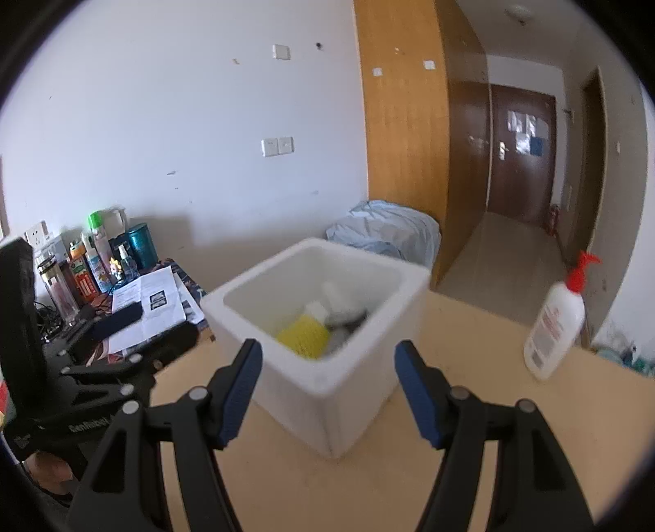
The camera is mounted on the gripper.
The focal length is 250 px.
Tell me the distance from the viewpoint to point [171, 162]. Report lengths in m.
0.735
How far is point [433, 359] from where the picture was taken? Report lengths in m.
0.339
distance from camera to point [242, 73]? Report lengths in m.
0.773
How far back from the lens is point [330, 385]? Report lengths in m.
0.146
